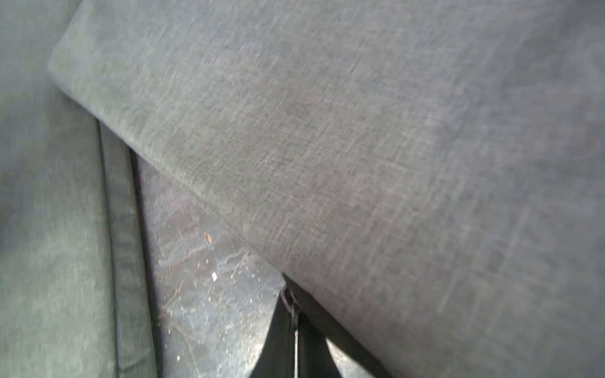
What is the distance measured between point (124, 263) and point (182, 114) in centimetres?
11.4

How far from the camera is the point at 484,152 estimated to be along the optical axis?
0.064 m

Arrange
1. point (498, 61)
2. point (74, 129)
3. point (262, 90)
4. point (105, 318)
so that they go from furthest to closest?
point (74, 129)
point (105, 318)
point (262, 90)
point (498, 61)

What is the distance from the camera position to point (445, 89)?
0.070 m

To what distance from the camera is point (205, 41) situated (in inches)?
4.21

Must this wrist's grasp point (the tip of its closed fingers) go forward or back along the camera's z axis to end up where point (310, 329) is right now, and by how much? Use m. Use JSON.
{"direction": "back", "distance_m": 0.025}

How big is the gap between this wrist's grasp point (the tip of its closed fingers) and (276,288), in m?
0.042

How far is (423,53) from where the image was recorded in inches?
2.94

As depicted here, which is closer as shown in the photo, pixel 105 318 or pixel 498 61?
pixel 498 61

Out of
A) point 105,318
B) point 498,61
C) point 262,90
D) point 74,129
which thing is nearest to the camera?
point 498,61

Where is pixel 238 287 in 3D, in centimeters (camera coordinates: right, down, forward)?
(-4.0, 6.3, 14.1)

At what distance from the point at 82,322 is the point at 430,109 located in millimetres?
214

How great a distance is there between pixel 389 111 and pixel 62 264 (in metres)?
0.210

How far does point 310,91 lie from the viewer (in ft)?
0.279

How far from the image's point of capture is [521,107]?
0.063 meters

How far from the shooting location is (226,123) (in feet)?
0.311

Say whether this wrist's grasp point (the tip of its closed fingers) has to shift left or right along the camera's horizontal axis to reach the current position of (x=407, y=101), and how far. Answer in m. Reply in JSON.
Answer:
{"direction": "right", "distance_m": 0.037}

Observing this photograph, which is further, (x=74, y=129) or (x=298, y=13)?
(x=74, y=129)

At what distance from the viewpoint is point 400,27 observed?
79mm

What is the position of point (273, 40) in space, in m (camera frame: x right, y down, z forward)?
(-0.011, -0.061, 0.096)

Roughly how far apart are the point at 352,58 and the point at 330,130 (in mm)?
28

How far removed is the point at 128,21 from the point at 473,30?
0.177m

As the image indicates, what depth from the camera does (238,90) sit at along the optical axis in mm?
96

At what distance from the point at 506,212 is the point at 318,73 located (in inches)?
2.98

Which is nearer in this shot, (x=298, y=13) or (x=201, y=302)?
(x=298, y=13)

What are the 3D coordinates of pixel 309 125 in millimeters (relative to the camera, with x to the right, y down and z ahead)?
(5, -22, 83)

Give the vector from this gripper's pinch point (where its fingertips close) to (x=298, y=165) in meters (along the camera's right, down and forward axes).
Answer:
(-0.001, -0.058, -0.013)
